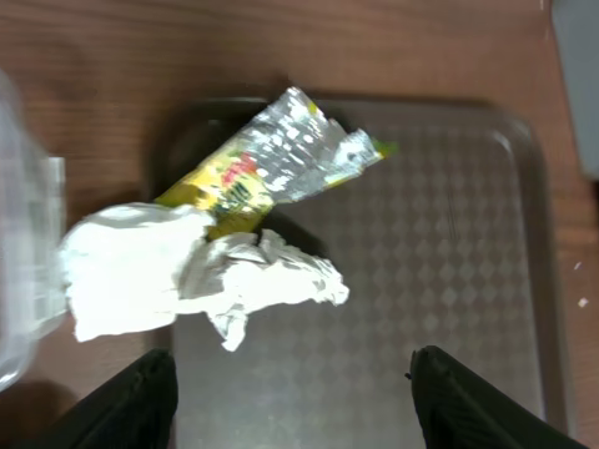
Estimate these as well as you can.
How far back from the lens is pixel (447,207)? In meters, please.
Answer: around 0.312 m
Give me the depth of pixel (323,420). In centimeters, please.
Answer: around 27.1 cm
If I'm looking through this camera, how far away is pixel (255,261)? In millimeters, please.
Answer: around 232 mm
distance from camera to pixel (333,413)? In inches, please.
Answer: around 10.8 in
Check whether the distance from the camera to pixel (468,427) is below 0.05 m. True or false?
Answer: false
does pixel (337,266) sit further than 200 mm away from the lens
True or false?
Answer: true
